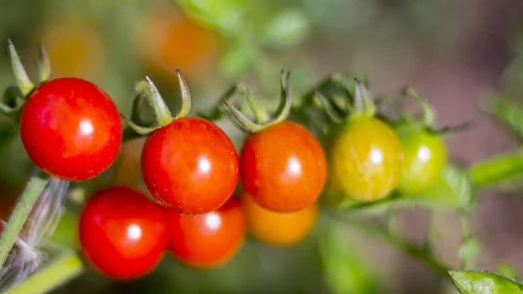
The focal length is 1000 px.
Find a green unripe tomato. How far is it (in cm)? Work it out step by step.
Location: (365, 160)
Opposite edges: (363, 201), (367, 117)
Size in pixels = √((367 − 363)² + (201 − 117)²) = 84 px
Physical size ≈ 2.1 cm
Depth = focal length × physical size ÷ size in pixels = 1000 × 2.1 ÷ 84 = 25.0 cm
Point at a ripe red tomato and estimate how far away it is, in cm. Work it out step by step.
Location: (71, 128)
Opposite edges: (37, 88), (105, 169)
Size in pixels = √((105 − 37)² + (169 − 88)²) = 106 px
Physical size ≈ 2.3 cm
Depth = focal length × physical size ÷ size in pixels = 1000 × 2.3 ÷ 106 = 21.7 cm
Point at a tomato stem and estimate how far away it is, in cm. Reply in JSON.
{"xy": [7, 240], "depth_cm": 22.6}
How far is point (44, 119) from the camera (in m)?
0.22
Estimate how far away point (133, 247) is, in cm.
24.8
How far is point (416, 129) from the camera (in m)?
0.26
